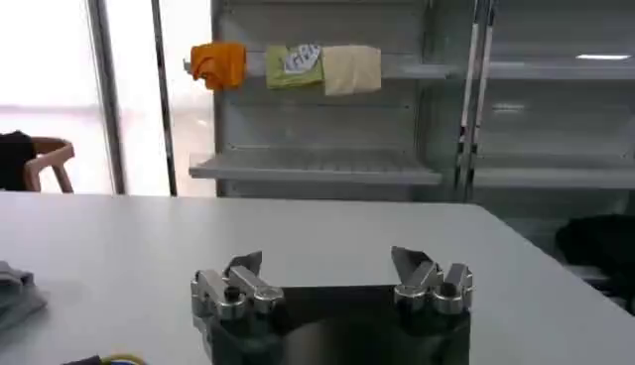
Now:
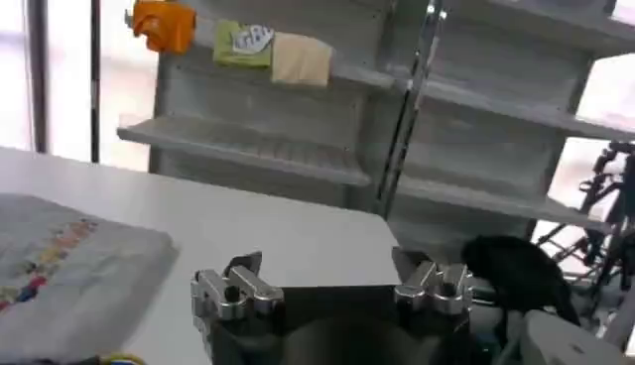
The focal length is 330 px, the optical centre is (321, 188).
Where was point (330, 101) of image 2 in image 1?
[382, 106]
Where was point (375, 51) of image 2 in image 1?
[420, 47]
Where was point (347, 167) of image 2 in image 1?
[414, 167]
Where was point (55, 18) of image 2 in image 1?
[122, 84]
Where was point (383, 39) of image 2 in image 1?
[426, 33]
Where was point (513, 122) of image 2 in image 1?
[588, 89]
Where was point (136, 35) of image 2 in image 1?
[195, 79]
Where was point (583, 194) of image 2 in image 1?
out of view
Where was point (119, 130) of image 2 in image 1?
[190, 169]
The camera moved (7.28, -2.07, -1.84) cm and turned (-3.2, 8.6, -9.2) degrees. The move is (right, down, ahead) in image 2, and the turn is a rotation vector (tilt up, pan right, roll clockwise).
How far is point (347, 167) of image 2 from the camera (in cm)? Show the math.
Same point in image 1: (414, 167)
Lens distortion: small
Corrected for the turn = (414, 167) rotated by (3.2, -8.6, 9.2) degrees = (366, 160)
Disparity in x = 366 - 347 = 19 px
Pixels from centre = 366 - 321 = 45 px
Depth = (focal length * move right - pixels from centre * move ahead) / disparity = (330 * 7.28 - 45 * (-1.84)) / 19 = (2402.4 - (-82.8)) / 19 = 2485.2 / 19 = 130.8 cm
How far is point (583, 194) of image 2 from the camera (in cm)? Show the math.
Same point in image 1: out of view, so can't triangulate
Depth ~ 168.9 cm
